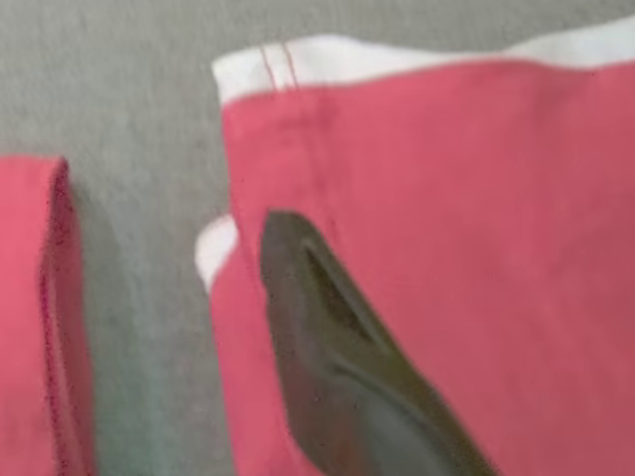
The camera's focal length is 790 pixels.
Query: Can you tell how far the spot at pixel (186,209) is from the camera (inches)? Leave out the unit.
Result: 7.7
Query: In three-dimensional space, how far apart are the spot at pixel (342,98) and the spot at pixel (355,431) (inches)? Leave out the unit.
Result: 4.0
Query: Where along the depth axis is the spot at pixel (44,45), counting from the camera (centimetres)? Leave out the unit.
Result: 22.1
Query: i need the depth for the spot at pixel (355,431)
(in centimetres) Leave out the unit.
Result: 8.3
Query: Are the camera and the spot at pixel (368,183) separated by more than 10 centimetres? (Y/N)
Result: Y
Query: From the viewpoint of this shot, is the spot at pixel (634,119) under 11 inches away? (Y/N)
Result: Y
